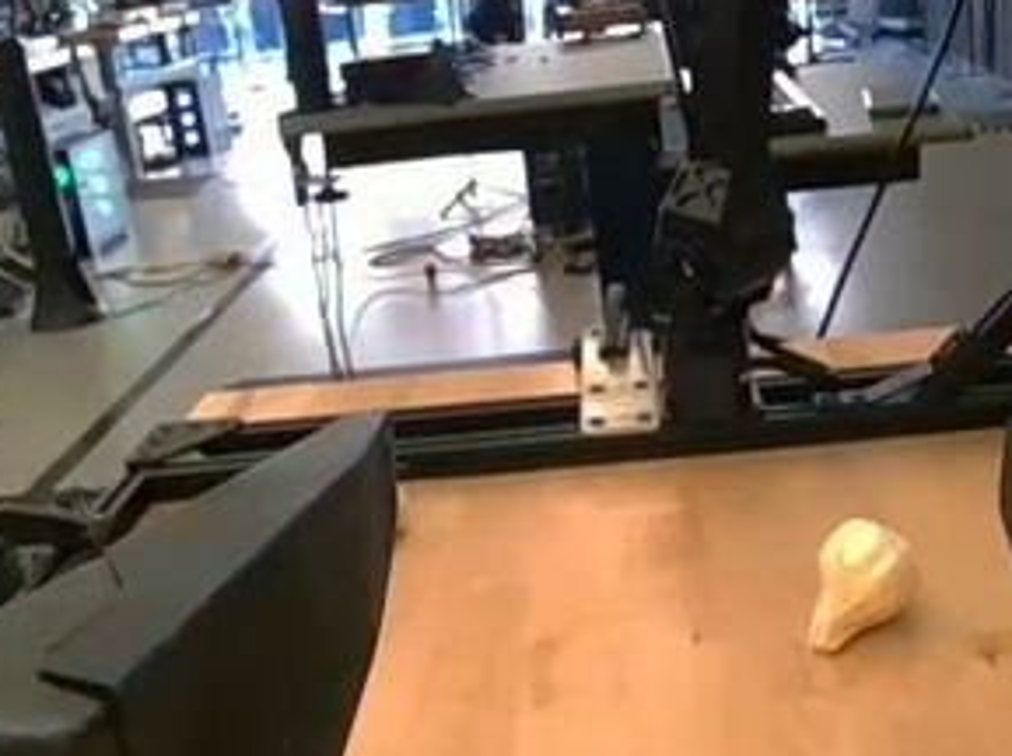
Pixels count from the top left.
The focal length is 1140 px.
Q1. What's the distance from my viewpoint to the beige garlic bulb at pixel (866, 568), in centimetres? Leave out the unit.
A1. 52

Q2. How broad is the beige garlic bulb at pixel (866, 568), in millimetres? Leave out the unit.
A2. 41

